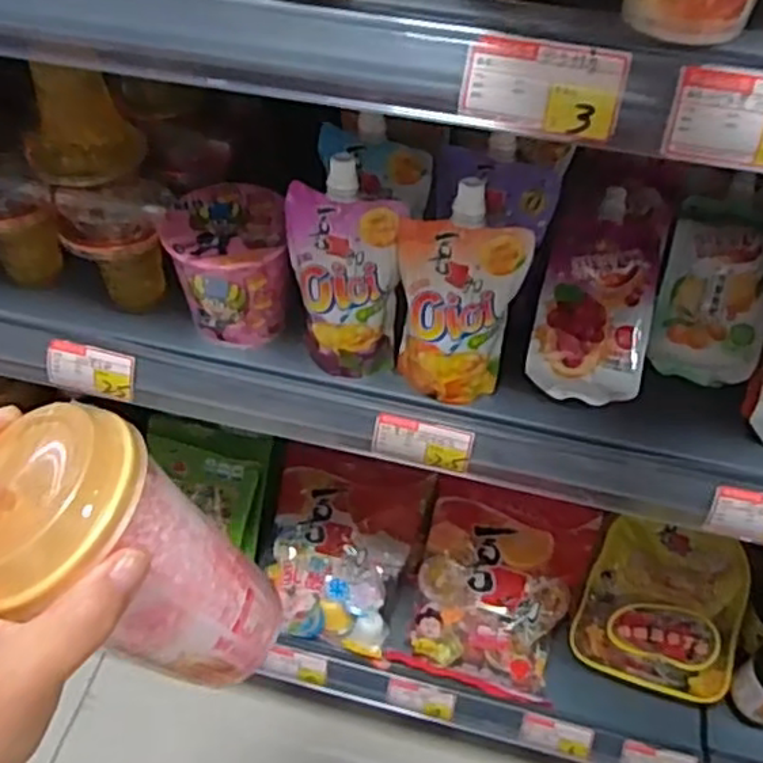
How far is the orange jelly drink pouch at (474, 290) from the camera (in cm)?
53.3
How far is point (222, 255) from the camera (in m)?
0.56
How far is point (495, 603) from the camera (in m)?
0.82
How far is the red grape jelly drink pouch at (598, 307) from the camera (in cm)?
58.8
